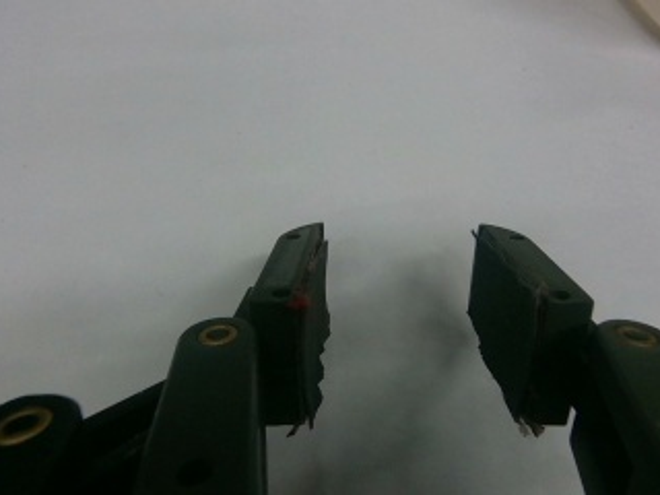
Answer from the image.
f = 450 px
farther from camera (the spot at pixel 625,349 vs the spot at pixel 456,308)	the spot at pixel 456,308
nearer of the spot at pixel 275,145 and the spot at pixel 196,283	the spot at pixel 196,283
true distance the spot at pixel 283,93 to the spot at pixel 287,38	3 cm
